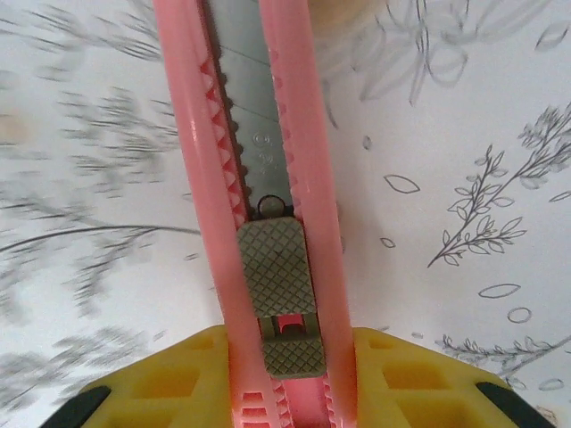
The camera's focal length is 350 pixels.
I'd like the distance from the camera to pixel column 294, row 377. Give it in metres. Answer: Around 0.073 metres
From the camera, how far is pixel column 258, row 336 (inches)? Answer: Around 2.8 inches
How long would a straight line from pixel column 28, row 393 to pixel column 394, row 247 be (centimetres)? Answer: Around 14.9 centimetres
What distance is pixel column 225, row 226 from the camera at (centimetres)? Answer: Around 6.5 centimetres
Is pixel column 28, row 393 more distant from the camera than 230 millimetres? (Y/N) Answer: N
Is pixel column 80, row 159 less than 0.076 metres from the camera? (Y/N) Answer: N
